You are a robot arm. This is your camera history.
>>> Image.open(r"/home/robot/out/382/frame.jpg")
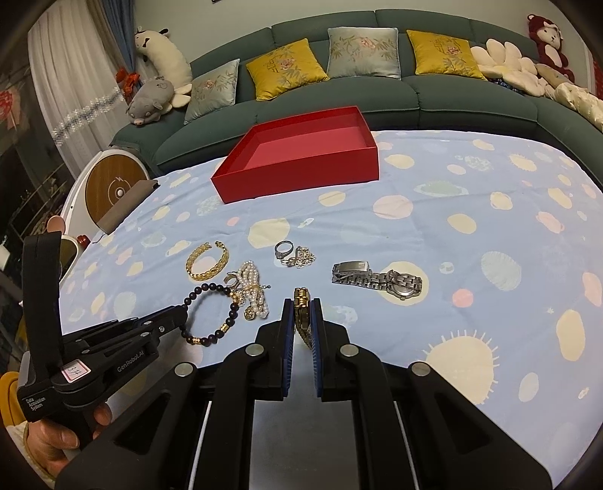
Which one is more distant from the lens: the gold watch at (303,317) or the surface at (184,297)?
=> The surface at (184,297)
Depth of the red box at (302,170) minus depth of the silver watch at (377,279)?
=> Approx. 10.4 centimetres
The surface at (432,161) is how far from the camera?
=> Approx. 29.8 centimetres
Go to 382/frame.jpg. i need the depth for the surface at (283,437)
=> Approx. 11.9 centimetres
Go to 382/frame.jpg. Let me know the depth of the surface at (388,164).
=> Approx. 31.6 centimetres
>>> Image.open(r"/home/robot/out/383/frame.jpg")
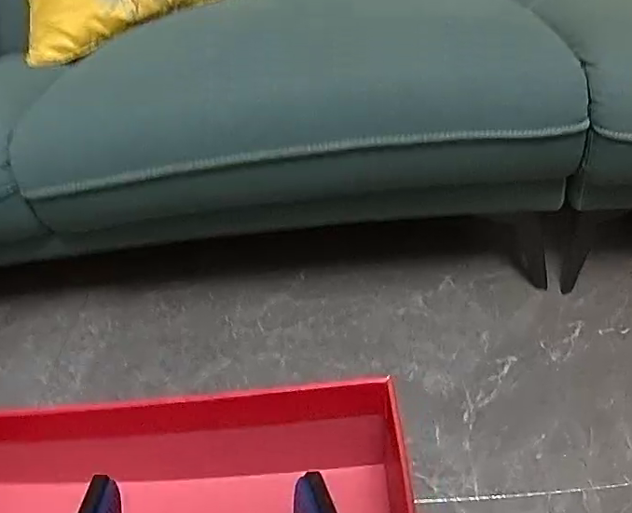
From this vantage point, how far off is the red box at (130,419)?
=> Approx. 18.4 centimetres
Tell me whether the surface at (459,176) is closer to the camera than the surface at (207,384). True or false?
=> True
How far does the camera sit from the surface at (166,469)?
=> Approx. 20.3 centimetres
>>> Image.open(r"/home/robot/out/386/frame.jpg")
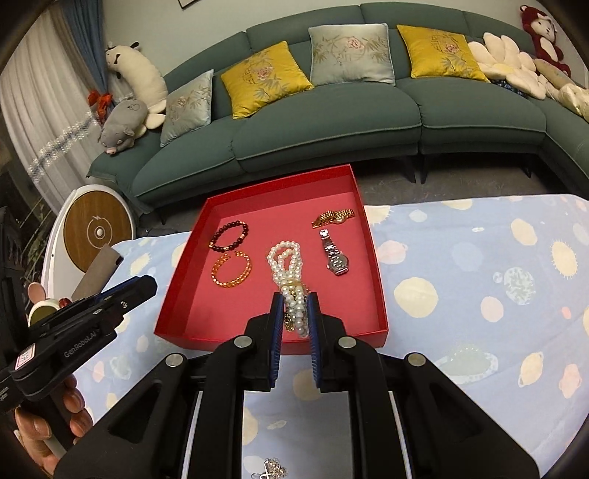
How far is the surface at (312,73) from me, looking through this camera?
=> Approx. 91.3 centimetres
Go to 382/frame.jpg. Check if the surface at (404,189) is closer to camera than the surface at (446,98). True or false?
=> True
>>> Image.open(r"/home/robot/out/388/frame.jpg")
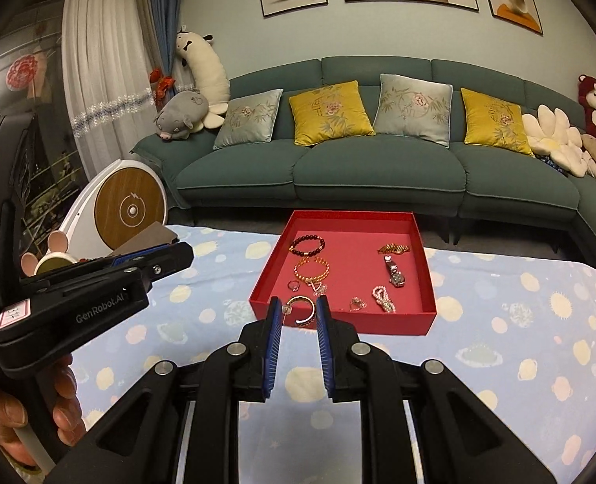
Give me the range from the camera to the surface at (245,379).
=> Approx. 6.5 centimetres
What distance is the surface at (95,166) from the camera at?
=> Approx. 105.0 centimetres
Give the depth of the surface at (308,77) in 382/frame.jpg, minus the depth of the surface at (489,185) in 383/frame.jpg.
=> 35.2 centimetres
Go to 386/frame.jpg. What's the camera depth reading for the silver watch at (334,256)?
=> Approx. 25.8 centimetres
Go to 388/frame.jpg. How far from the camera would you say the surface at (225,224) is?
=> Approx. 139.7 centimetres
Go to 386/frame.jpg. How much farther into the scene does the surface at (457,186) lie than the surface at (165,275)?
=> Approx. 42.4 centimetres
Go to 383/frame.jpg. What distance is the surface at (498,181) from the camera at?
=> Approx. 65.7 centimetres
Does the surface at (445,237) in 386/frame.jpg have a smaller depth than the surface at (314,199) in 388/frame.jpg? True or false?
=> True
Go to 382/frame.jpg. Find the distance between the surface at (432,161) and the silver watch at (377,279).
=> Approx. 23.3 centimetres
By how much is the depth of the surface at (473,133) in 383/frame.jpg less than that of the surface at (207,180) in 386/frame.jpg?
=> 30.3 centimetres
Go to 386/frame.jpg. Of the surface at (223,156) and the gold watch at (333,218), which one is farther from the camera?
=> The surface at (223,156)
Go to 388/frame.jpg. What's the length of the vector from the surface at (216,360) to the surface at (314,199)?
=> Approx. 95.9 centimetres
